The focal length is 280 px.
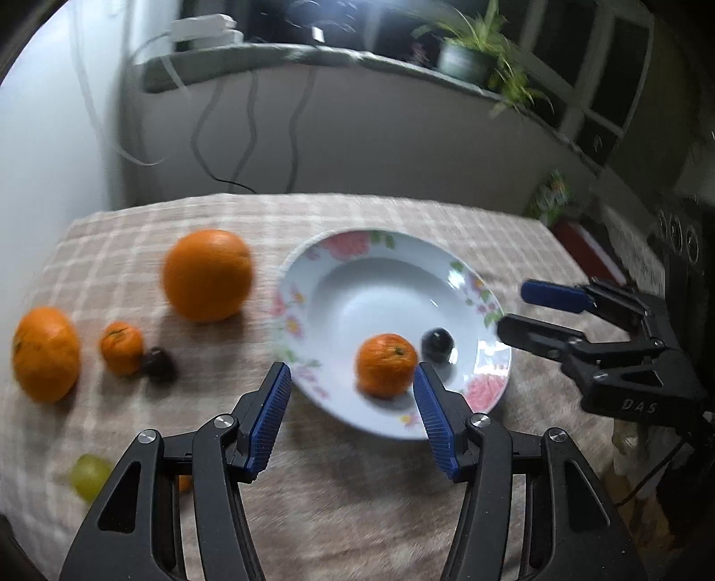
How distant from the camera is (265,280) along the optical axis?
22.1cm

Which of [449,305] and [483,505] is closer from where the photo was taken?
[483,505]

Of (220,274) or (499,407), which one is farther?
(499,407)

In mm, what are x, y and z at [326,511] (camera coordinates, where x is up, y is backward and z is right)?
(-119, -117, -14)

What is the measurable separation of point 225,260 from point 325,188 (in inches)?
20.15

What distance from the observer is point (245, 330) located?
0.187m

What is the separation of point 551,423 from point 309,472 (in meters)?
0.201

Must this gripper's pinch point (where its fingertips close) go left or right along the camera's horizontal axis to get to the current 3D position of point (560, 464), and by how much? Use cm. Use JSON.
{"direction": "right", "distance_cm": 5.6}

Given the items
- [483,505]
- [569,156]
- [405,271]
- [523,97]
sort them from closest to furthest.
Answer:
[483,505]
[405,271]
[523,97]
[569,156]

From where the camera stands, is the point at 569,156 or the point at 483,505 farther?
the point at 569,156

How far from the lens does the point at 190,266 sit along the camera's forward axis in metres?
0.148

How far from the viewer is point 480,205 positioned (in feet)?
2.481

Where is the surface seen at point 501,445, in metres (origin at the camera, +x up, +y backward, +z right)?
(-0.041, -0.059, 0.041)

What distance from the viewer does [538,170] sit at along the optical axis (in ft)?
2.226

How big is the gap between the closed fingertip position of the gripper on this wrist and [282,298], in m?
0.070

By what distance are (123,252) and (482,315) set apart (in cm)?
34.5

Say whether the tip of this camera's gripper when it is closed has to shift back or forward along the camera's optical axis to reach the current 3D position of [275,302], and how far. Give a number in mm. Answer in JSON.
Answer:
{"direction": "forward", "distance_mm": 36}

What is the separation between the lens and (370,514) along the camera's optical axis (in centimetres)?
12.0

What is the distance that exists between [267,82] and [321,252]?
41.4 cm

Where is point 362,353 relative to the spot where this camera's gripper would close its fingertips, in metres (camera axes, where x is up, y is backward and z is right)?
(0.002, -0.027, 0.006)

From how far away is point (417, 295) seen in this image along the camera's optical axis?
0.762 ft

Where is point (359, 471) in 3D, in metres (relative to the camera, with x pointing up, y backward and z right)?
(-0.101, -0.137, 0.005)

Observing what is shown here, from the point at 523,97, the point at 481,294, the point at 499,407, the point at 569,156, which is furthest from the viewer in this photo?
the point at 569,156

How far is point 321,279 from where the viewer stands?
20.6 cm

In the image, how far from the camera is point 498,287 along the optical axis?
0.905 ft

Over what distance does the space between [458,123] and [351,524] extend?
733 millimetres

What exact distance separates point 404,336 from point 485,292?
8.3cm
